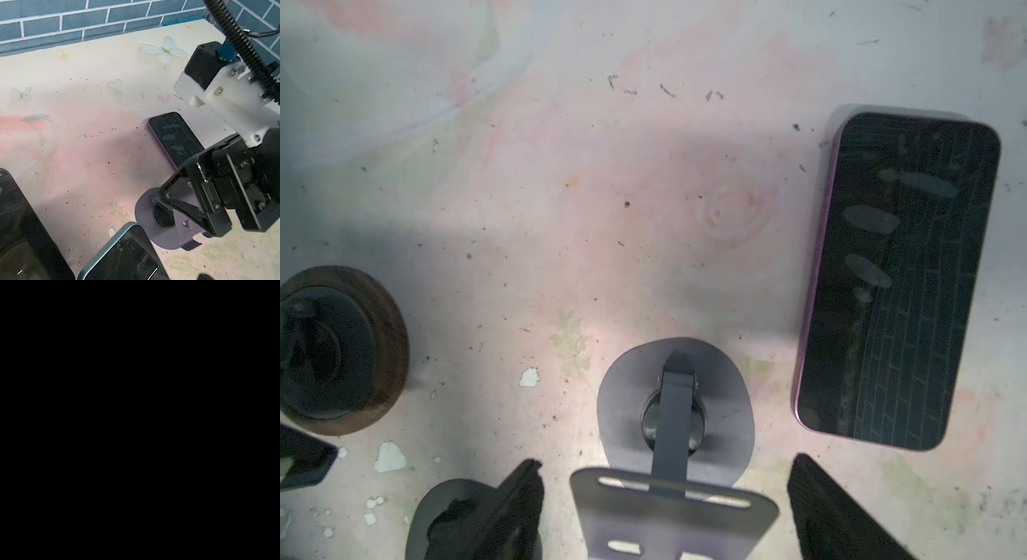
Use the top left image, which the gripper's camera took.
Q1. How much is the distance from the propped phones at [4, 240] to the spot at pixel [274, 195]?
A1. 8.5 in

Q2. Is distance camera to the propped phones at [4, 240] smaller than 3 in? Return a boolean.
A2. False

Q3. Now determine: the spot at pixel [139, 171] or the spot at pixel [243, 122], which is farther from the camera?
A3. The spot at pixel [139, 171]

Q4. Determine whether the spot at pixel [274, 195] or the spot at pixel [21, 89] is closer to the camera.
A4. The spot at pixel [274, 195]

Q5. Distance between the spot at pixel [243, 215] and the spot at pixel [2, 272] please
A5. 7.9 in

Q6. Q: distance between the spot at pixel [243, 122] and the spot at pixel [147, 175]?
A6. 7.8 in

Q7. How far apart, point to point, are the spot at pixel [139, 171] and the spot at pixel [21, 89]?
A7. 10.5 in

